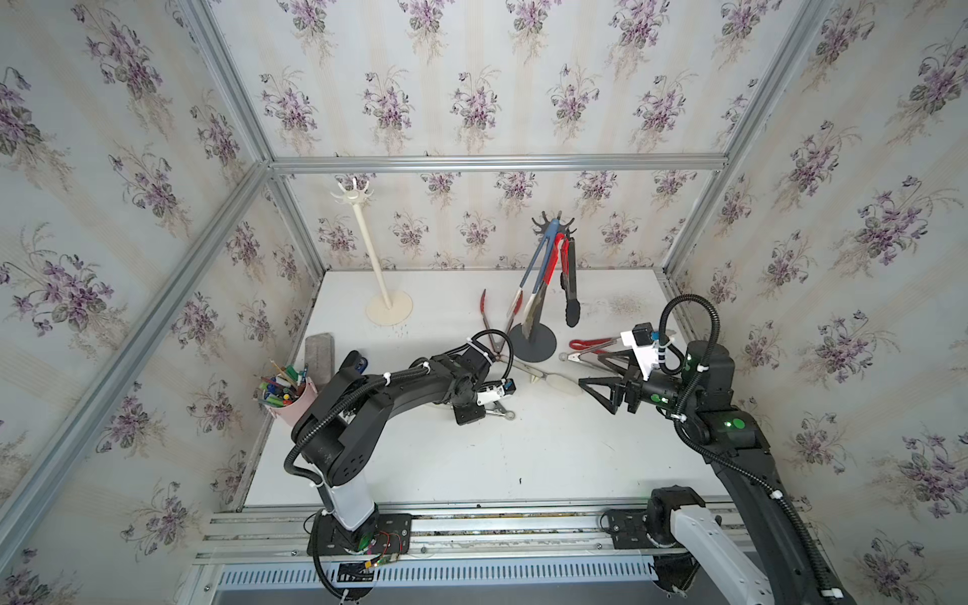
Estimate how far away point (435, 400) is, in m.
0.63
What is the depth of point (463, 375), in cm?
67.0
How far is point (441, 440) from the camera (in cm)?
87.2
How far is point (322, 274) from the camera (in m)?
1.24
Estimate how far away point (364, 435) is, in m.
0.46
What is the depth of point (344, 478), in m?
0.47
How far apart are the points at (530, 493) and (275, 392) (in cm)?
60.2
